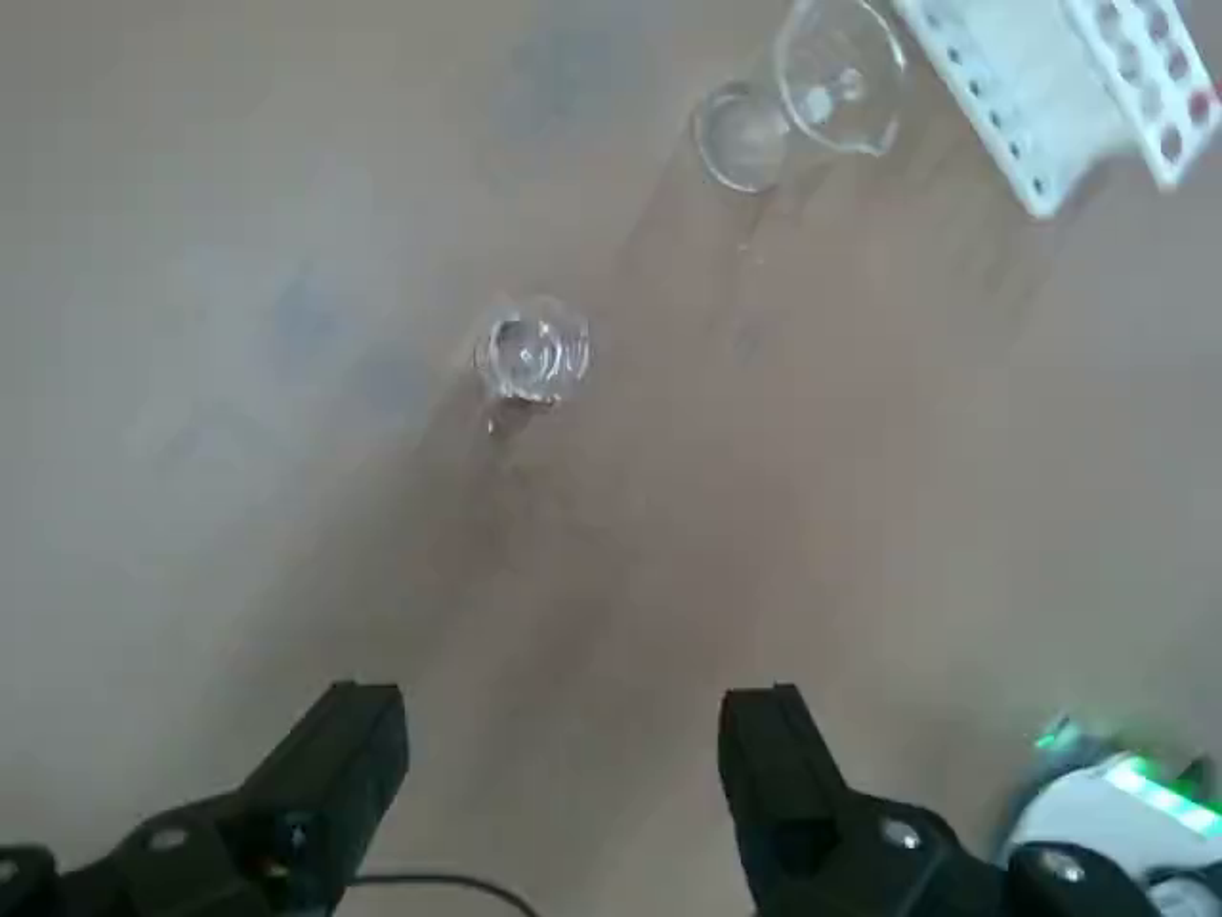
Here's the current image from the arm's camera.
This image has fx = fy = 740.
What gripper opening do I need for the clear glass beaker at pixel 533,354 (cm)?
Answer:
Approx. 6.6 cm
